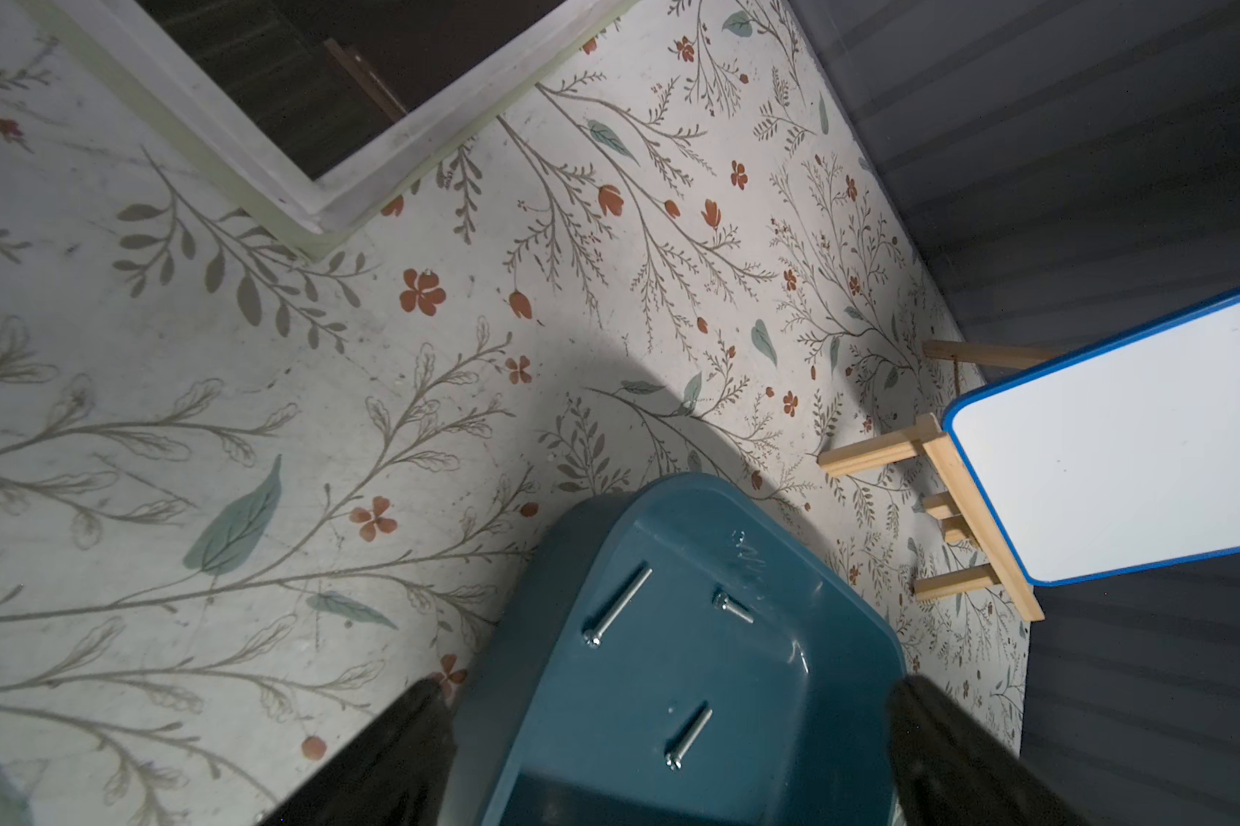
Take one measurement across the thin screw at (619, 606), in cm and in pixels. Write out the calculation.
Physical size ≈ 4.3 cm
Edge pixels: (587, 643), (652, 569)
Size in the image = √((652 − 587)² + (643 − 569)²) = 98 px
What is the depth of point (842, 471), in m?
0.350
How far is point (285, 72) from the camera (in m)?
0.126
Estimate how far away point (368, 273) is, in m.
0.173
